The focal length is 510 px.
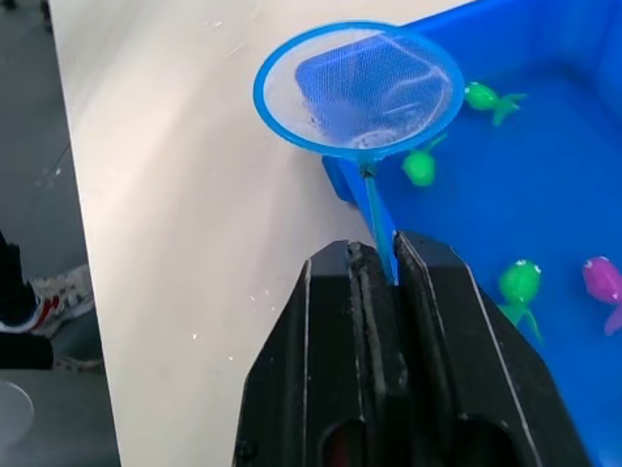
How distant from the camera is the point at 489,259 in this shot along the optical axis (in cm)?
25.9

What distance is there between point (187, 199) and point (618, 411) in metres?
0.281

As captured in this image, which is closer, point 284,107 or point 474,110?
point 284,107

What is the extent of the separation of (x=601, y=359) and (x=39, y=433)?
38.5 cm

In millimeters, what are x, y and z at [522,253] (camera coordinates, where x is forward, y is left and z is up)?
(258, -109, -10)

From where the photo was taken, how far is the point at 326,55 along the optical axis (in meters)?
0.186

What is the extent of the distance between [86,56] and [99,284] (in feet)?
0.840

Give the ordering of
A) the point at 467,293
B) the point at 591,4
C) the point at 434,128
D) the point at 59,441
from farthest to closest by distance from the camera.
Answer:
the point at 59,441
the point at 591,4
the point at 434,128
the point at 467,293

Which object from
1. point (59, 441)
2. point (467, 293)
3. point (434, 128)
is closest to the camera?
point (467, 293)

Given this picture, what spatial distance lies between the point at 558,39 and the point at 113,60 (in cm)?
37.7

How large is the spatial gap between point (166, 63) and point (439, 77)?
0.335 meters

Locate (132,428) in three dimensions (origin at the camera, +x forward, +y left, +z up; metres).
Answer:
(0.281, 0.094, -0.103)

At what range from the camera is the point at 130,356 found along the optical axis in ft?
1.001

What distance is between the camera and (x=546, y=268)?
0.250 m

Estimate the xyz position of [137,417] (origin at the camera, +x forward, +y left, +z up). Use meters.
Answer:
(0.283, 0.092, -0.098)

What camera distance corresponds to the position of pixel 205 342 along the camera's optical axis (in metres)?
0.297

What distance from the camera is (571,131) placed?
0.290 metres

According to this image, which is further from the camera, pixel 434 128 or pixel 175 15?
pixel 175 15

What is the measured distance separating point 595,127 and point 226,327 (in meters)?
0.246

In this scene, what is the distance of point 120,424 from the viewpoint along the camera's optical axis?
0.284m

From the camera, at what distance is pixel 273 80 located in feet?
0.596

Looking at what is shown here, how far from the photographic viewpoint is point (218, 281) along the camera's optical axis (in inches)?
12.42
